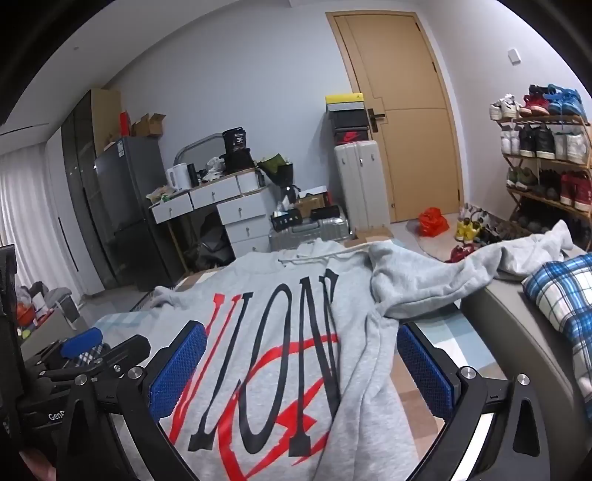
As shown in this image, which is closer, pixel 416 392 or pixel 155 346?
pixel 416 392

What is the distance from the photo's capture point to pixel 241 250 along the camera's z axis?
5.321 ft

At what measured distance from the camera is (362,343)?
0.862 ft

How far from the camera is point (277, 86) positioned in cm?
149.2

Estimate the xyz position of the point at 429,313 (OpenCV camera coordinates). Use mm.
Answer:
(192, 85, 303)

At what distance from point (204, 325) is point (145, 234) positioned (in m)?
1.650

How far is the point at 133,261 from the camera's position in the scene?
1.704 meters

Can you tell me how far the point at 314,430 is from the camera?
185 mm

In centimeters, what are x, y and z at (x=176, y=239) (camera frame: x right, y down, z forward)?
(-107.4, -15.1, 171.9)

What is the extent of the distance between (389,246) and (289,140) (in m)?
1.615

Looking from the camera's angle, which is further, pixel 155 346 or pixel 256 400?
pixel 155 346

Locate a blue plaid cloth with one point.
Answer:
(562, 296)

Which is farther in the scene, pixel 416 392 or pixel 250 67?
pixel 250 67

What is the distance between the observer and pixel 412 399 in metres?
0.190

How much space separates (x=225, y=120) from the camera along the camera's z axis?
5.335ft

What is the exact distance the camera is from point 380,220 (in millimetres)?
1432

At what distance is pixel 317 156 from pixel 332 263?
1.509m

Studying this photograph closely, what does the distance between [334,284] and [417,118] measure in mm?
1902
